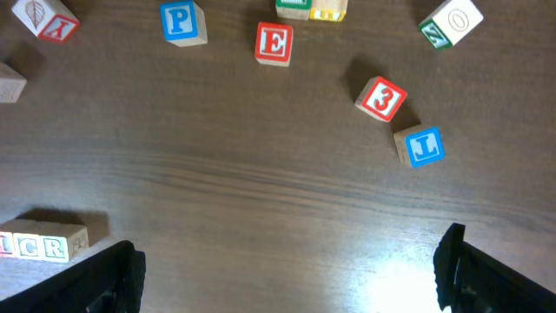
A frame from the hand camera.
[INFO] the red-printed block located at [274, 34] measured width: 3.0 cm
